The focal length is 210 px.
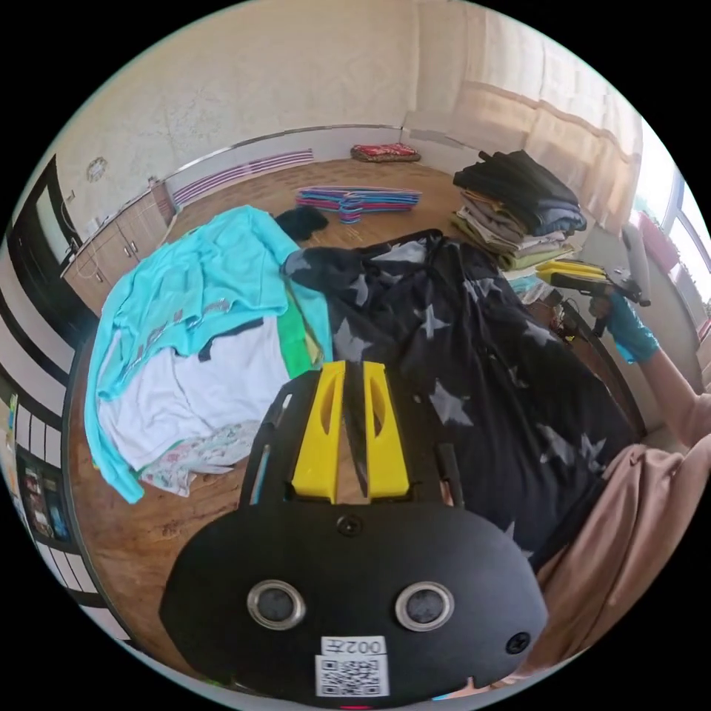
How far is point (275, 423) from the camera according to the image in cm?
8.1

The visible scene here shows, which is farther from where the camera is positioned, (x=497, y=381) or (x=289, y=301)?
(x=289, y=301)

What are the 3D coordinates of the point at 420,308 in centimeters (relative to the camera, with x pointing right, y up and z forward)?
(12.4, 10.6, 39.9)

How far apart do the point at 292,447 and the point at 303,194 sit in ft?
3.28

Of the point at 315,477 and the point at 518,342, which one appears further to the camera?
the point at 518,342

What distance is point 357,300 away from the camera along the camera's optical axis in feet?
1.21

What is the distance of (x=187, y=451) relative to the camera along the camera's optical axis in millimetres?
378

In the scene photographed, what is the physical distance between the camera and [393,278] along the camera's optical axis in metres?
0.43

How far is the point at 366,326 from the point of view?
35.0cm

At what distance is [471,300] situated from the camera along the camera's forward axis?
0.41m

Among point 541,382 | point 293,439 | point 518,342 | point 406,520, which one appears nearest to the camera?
point 406,520

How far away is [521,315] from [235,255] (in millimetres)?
685

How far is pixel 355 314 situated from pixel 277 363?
0.15 m

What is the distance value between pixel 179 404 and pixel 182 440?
0.11m

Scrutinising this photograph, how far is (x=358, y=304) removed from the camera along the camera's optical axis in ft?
1.21

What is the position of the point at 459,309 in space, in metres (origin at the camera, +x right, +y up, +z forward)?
(0.209, 0.106, 0.394)

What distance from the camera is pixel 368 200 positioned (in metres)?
0.65

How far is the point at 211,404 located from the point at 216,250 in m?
0.40

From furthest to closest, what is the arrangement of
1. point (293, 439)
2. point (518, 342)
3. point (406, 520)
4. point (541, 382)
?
point (518, 342) > point (541, 382) > point (293, 439) > point (406, 520)

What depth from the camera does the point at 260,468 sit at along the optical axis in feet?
0.21

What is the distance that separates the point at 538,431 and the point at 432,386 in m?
0.19

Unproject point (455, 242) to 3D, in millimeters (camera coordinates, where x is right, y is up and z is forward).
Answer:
(277, 337, 500)

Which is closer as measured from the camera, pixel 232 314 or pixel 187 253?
pixel 232 314
